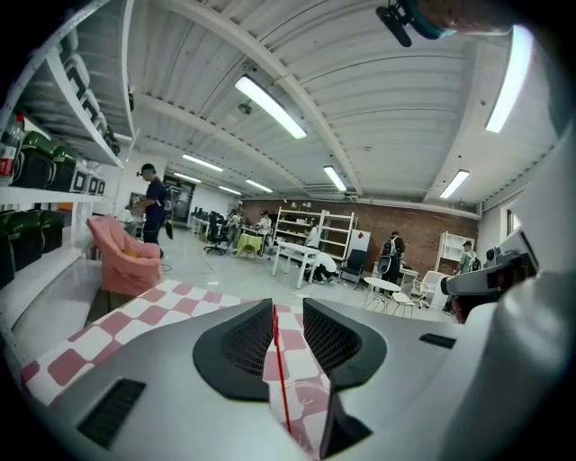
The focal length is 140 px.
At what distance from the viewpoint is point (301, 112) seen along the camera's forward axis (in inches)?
67.27

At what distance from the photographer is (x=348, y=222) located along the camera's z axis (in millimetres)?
4322

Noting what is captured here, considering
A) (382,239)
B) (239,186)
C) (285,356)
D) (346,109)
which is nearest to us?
(285,356)

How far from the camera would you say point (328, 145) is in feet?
7.063

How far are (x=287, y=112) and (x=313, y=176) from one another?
2.716 metres

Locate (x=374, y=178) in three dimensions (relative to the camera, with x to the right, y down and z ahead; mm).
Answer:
(2308, -1383, 3109)

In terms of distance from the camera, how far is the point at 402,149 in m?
1.736

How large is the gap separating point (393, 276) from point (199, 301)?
3.617 m

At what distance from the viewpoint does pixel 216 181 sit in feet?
16.074

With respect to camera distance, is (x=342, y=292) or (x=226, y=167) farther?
(x=226, y=167)

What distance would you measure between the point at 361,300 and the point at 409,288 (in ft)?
5.345

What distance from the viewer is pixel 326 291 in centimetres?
266.6

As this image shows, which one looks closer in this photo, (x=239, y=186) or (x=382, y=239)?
(x=382, y=239)

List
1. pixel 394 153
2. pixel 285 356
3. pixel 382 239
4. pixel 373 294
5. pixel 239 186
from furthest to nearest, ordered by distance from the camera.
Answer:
1. pixel 239 186
2. pixel 382 239
3. pixel 373 294
4. pixel 394 153
5. pixel 285 356

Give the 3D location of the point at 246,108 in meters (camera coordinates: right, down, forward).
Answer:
(-0.538, -1.608, 1.388)

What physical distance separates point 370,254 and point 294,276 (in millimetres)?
2450

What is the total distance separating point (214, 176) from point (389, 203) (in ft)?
21.058

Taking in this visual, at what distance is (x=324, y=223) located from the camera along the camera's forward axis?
15.461 ft

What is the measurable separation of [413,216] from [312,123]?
369.3 centimetres

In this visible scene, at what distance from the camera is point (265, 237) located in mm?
4175

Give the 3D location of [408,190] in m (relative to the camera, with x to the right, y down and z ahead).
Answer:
(3.289, -1.108, 2.915)

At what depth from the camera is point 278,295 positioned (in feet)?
7.024

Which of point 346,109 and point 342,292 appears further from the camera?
point 342,292
